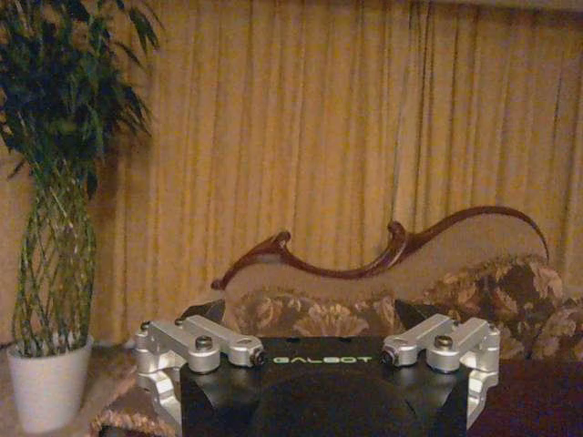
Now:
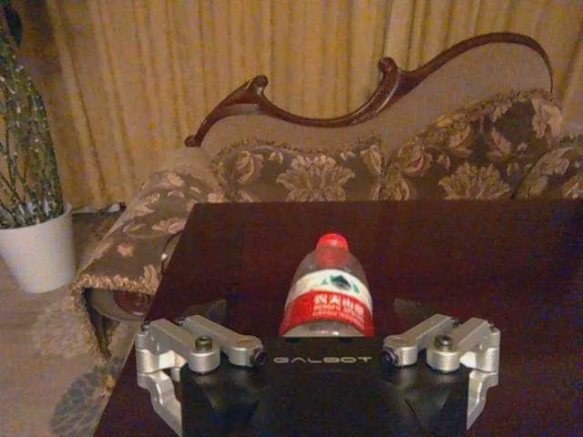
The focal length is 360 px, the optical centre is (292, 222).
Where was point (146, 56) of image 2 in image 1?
[187, 210]
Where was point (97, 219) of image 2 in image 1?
[111, 354]
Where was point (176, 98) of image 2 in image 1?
[207, 245]
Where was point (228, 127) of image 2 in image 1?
[252, 274]
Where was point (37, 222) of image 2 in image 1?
[58, 353]
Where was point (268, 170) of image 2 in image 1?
[286, 317]
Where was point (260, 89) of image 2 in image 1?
[284, 243]
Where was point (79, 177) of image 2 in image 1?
[105, 310]
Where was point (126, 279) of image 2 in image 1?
[144, 419]
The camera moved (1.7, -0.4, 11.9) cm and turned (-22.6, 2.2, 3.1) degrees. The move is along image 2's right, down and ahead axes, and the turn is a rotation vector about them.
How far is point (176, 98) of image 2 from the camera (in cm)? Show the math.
Same point in image 1: (207, 245)
Lens distortion: small
Corrected for the turn = (207, 245) rotated by (22.6, -2.2, -3.1) degrees = (185, 103)
Shift in x = 185 - 176 = 9 px, too small to triangulate
Depth by eye ≈ 202.5 cm
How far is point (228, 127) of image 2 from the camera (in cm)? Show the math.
Same point in image 1: (252, 274)
Lens distortion: small
Corrected for the turn = (252, 274) rotated by (22.6, -2.2, -3.1) degrees = (236, 132)
Shift in x = 236 - 228 = 8 px, too small to triangulate
Depth by eye ≈ 155.4 cm
